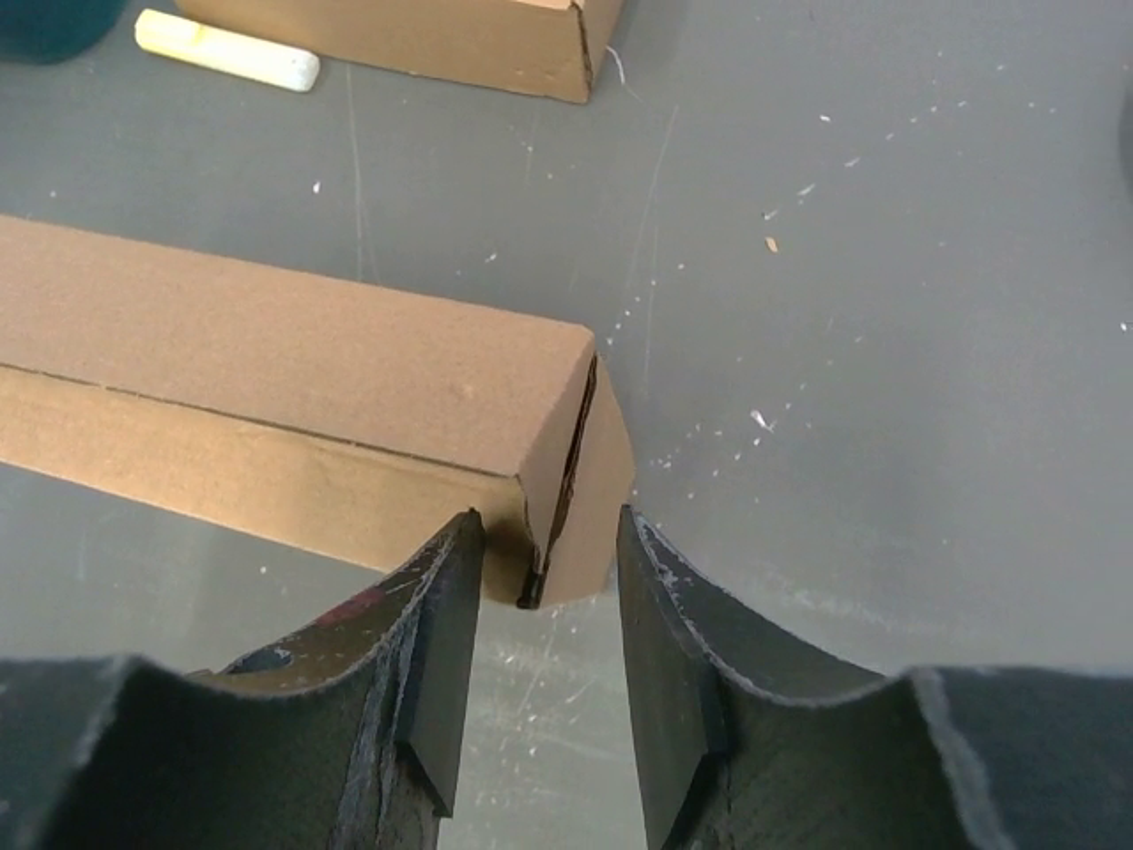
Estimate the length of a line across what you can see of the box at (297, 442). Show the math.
Actual size ≈ 6.5 cm
Edges: (278, 540), (329, 280)
Size in pixels = √((329 - 278)² + (540 - 280)²) = 265 px
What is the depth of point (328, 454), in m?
0.150
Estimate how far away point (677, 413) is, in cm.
33.7
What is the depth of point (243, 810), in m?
0.043
